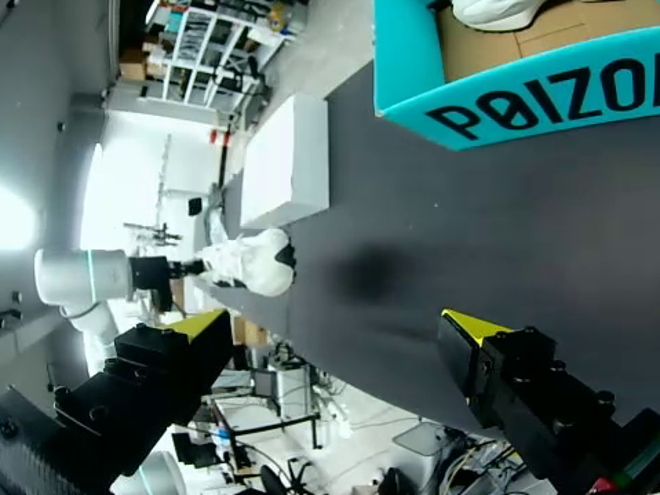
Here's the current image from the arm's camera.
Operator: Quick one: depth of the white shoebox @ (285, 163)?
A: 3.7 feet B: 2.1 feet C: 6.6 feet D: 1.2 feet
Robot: B
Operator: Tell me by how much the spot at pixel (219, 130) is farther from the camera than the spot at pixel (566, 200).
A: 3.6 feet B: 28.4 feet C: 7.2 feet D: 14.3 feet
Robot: D
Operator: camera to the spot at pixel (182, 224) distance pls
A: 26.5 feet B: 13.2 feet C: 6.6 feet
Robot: B
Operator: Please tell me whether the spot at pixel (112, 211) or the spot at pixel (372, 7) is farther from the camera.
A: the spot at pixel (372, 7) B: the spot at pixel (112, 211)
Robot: B
